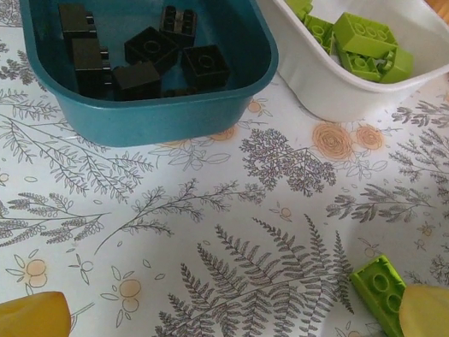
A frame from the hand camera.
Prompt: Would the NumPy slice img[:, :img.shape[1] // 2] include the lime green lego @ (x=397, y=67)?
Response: no

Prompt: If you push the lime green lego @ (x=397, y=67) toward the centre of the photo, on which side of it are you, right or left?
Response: right

